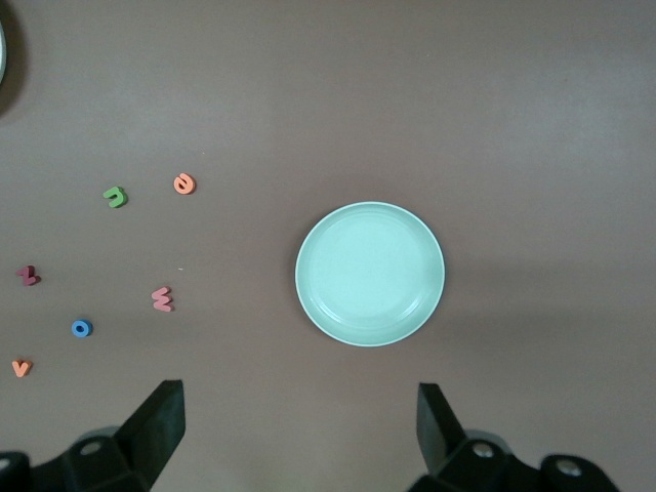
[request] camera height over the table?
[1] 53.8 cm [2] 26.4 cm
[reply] [1] 53.8 cm
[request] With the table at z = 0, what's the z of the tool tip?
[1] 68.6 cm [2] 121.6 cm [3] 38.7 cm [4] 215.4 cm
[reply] [3] 38.7 cm
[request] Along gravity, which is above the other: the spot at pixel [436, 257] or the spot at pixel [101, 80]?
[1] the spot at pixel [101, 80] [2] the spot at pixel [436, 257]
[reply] [2] the spot at pixel [436, 257]
